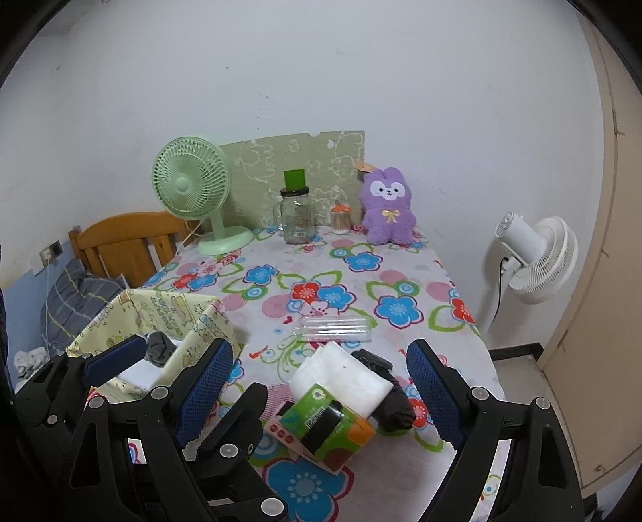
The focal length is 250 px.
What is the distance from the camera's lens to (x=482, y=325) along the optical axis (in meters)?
0.886

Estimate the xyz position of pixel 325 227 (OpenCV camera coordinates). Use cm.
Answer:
(2.0, -14.4, 73.5)

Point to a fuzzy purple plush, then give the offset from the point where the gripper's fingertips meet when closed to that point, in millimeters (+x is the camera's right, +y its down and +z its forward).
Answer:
(387,207), offset (168, -203, 447)

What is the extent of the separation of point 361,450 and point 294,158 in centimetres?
69.7

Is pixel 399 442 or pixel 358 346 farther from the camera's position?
pixel 358 346

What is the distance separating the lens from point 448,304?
0.382m

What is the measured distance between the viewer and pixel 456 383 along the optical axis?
7.5cm

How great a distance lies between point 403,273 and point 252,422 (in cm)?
43.9

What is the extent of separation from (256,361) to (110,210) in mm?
1042

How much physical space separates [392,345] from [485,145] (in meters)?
0.679

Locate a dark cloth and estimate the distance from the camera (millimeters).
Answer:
(395, 406), 212 millimeters

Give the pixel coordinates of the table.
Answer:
(401,257)

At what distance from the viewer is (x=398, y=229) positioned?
576mm

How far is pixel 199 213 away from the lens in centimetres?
55.0

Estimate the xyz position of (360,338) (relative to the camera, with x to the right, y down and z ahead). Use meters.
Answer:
(0.056, 0.087, 0.327)

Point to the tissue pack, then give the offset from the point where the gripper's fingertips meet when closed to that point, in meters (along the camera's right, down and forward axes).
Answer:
(327,418), offset (0.006, 0.089, 0.062)

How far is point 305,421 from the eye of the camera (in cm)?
19.3

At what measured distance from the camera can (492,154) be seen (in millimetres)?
558

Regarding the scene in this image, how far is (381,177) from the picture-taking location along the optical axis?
2.015 ft

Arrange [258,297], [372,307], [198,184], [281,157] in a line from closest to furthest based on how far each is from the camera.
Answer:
[372,307]
[258,297]
[198,184]
[281,157]

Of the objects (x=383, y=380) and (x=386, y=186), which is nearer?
(x=383, y=380)
